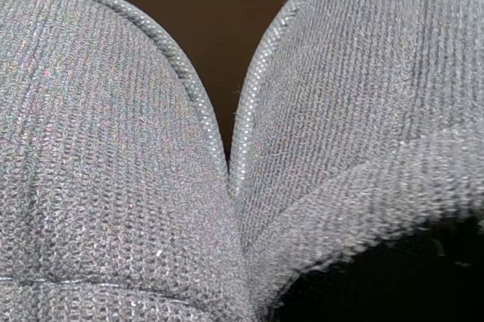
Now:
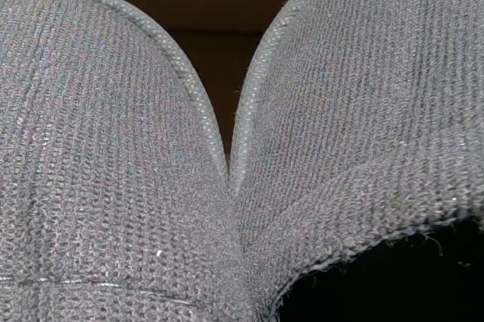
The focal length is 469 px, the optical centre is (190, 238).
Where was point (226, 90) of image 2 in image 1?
hidden
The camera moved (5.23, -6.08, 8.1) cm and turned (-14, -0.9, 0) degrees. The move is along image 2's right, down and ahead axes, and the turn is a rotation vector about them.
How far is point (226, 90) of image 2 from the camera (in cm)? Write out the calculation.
Match in image 1: hidden, so can't triangulate
Depth by eye: about 98.8 cm
